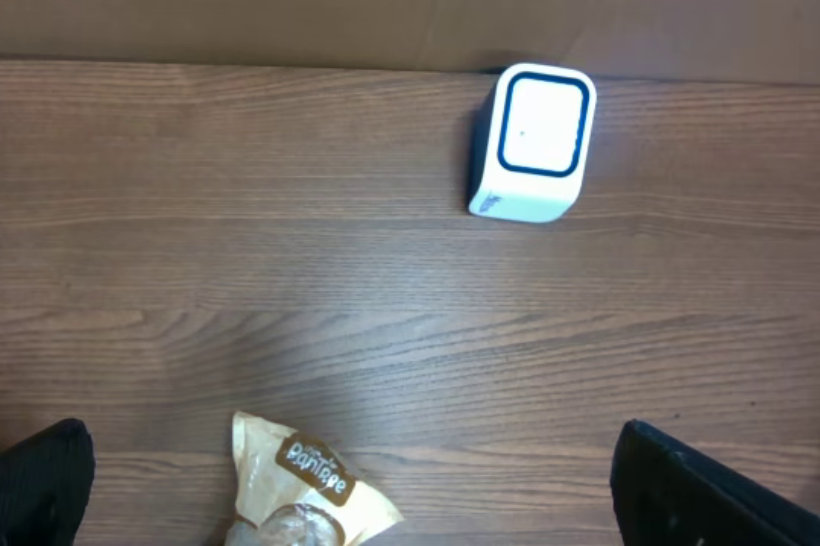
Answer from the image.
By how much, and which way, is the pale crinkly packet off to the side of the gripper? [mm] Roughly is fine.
left: 30
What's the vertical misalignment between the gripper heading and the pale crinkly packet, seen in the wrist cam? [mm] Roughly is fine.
down: 257
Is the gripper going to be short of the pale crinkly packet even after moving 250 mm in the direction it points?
No.
